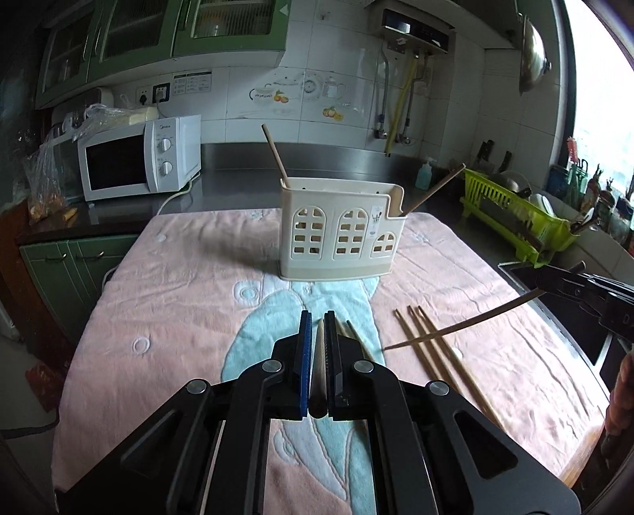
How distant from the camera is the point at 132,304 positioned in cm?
27.2

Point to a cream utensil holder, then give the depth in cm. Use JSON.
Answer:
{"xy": [341, 237], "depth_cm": 34.6}

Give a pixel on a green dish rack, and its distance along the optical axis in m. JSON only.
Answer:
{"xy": [519, 218], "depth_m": 0.569}

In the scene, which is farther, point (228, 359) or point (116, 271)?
point (116, 271)

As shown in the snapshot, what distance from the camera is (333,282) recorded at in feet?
1.241

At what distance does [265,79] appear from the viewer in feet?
2.695

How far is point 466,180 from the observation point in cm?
79.2

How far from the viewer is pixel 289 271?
366 mm

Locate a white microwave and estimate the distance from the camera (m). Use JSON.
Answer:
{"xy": [138, 158], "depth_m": 0.568}

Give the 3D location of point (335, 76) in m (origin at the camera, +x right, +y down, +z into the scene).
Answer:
(0.073, -0.801, 0.876)

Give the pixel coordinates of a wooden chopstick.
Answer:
[319, 368]

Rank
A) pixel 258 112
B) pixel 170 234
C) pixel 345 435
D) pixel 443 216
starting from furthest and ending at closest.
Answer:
pixel 258 112, pixel 443 216, pixel 170 234, pixel 345 435

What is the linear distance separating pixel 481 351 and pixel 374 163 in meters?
1.049

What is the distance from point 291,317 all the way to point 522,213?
74.4 cm

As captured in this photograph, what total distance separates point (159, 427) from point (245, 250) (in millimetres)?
393

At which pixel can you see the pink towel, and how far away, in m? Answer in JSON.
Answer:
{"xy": [178, 317], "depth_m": 0.273}

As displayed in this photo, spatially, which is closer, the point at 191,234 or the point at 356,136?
the point at 191,234

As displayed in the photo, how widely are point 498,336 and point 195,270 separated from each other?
49.9 cm

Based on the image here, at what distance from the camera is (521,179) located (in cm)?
68.2

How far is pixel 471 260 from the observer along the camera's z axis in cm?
49.0

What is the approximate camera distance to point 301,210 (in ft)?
1.039

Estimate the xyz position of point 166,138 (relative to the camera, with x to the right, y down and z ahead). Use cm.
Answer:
(-46.0, -35.2, 56.6)
